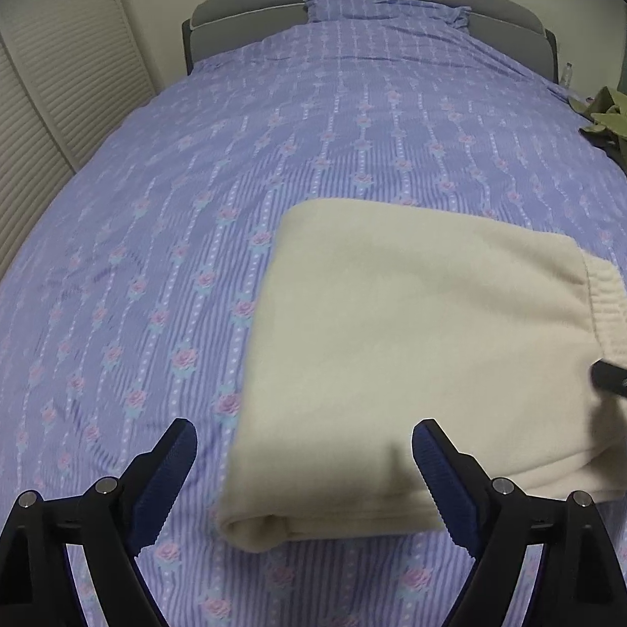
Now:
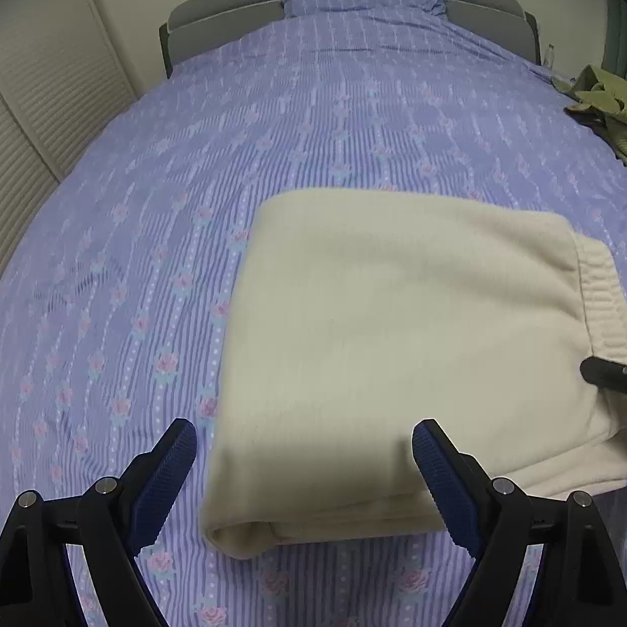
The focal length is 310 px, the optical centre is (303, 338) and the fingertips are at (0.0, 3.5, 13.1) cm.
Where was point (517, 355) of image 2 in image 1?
[523, 365]
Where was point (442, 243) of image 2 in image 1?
[460, 258]
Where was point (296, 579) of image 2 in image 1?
[303, 574]
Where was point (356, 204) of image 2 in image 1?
[379, 217]
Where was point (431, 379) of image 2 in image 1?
[445, 384]
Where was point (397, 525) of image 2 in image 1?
[403, 524]
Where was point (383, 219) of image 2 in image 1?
[406, 232]
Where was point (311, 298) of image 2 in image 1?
[336, 302]
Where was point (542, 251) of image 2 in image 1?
[554, 265]
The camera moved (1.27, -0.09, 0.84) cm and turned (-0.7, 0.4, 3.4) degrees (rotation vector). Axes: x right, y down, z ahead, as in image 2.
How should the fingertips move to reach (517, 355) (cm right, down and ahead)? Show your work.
In image 1: (523, 365)
Lens distortion: too large to triangulate
Depth by eye ≈ 15.9 cm
Right of the camera ≈ 13.2 cm
Down from the camera ≈ 1.0 cm
From the fingertips = (right, down, depth) - fingertips = (13.2, 1.0, 15.9) - (0.0, 3.5, 13.1) = (13.2, -2.5, 2.8) cm
Would closing now pinch that exact spot? no
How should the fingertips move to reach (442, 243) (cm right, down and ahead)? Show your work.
In image 1: (460, 258)
Lens distortion: too large to triangulate
Depth by eye ≈ 18.5 cm
Right of the camera ≈ 9.2 cm
Down from the camera ≈ -6.4 cm
From the fingertips = (right, down, depth) - fingertips = (9.2, -6.4, 18.5) - (0.0, 3.5, 13.1) = (9.2, -9.9, 5.4) cm
Would closing now pinch that exact spot? no
